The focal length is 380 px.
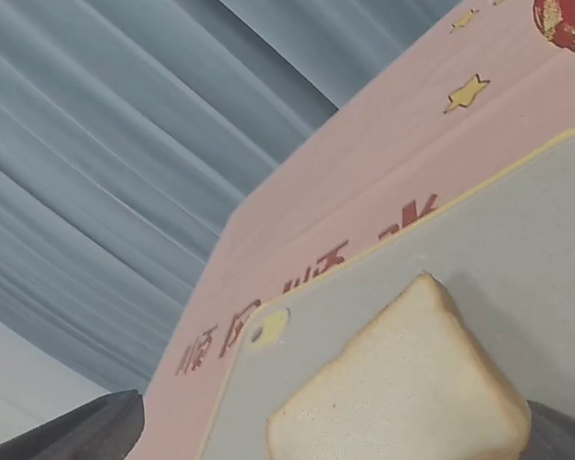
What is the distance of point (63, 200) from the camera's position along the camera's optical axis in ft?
4.99

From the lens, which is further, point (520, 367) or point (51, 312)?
point (51, 312)

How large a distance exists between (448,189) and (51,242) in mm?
1996

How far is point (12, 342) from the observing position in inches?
105.89

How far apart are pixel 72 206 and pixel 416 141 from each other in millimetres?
1630

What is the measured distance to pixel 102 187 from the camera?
140.9cm

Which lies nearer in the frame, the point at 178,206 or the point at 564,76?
the point at 564,76

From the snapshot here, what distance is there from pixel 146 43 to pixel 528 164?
3.574 feet

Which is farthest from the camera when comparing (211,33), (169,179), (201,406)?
(169,179)

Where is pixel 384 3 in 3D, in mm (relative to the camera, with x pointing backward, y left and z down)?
(-809, -225, -543)

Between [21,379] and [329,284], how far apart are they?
3.41 metres

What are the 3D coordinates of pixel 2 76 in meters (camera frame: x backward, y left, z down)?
(-1.161, 1.047, -0.541)

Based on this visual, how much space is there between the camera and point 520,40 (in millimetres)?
211

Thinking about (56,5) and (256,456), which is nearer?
(256,456)

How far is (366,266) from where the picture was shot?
20.3cm

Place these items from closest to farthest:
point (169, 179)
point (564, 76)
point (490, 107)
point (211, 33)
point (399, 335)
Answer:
1. point (399, 335)
2. point (564, 76)
3. point (490, 107)
4. point (211, 33)
5. point (169, 179)

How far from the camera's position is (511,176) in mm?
147

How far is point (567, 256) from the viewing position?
0.10 metres

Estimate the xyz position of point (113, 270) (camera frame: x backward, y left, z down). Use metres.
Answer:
(-1.764, 0.831, 0.198)

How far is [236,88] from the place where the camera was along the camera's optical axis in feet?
3.34

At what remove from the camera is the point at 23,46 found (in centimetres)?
107.5

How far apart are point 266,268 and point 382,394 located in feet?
0.75

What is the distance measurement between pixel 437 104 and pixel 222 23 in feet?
2.69
